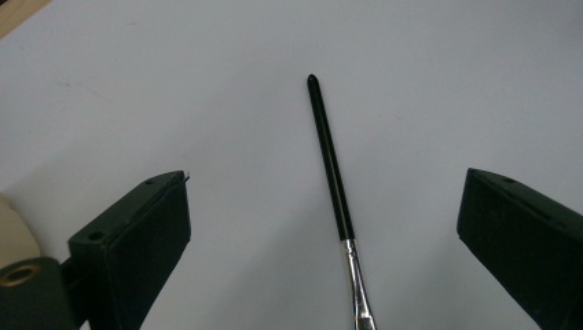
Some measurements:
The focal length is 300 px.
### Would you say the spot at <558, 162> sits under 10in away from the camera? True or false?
true

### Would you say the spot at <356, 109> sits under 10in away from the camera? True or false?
true

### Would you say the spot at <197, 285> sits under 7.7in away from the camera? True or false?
true

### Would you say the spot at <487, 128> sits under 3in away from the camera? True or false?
false

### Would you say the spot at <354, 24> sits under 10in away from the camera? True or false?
true

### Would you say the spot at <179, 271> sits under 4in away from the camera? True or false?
false

